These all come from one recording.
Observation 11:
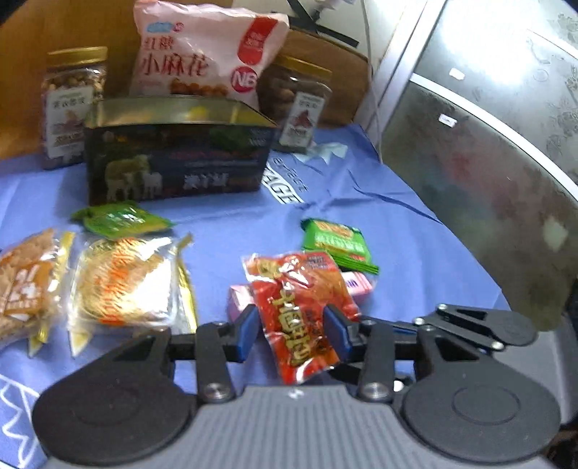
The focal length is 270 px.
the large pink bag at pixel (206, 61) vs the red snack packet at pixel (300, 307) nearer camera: the red snack packet
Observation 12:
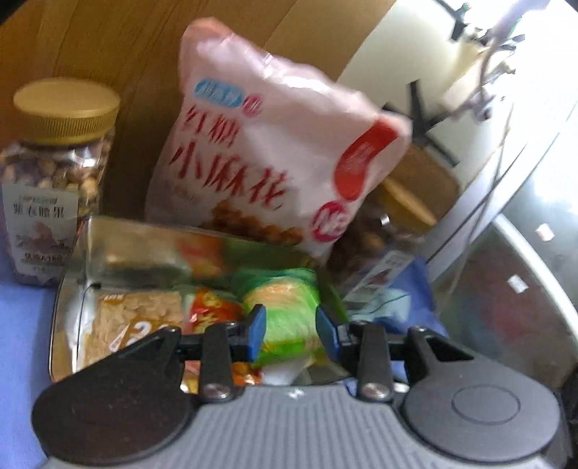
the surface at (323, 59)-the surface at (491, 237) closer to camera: the surface at (323, 59)
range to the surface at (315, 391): 2.4 inches
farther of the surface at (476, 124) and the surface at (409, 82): the surface at (476, 124)
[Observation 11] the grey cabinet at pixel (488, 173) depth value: 17.1 inches
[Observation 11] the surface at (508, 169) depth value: 15.6 inches
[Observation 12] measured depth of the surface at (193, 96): 6.3 inches
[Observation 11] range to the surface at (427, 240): 14.9 inches
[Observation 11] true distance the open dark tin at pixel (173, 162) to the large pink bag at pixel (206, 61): 6.9 inches
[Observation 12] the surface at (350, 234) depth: 12.5 inches
